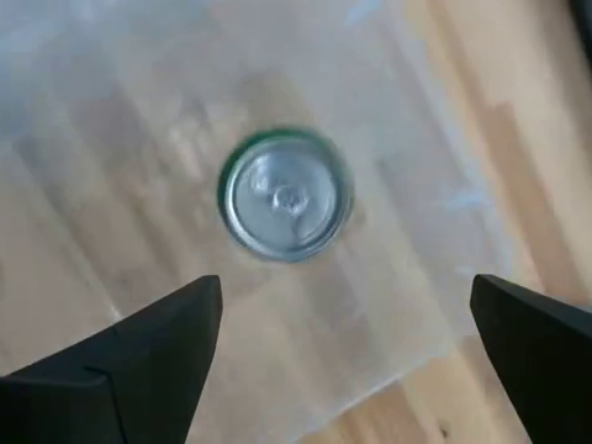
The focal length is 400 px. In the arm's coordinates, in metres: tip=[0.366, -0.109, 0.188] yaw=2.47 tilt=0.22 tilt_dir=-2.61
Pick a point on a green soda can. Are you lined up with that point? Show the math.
Green soda can: pixel (284, 196)
Going straight down, the gripper lands at: (324, 239)
Offset right in the picture ≈ -0.018 m
Offset up in the picture ≈ 0.021 m
Picture right, in the arm's axes = (cos(yaw), sin(yaw)) = (cos(2.47), sin(2.47)) = (-0.783, 0.622)
Picture up, in the arm's axes = (-sin(yaw), cos(yaw)) = (-0.622, -0.783)
Move = offset right · picture right + offset up · picture up = -0.018 · (-0.783, 0.622) + 0.021 · (-0.622, -0.783) = (0.001, -0.028) m
New position = tip + move = (0.366, -0.109) + (0.001, -0.028) = (0.367, -0.137) m
Distance to move = √(0.001² + (-0.028)²) = 0.028 m
Lined up (within 0.02 m)? 0.028 ≥ 0.02, so no
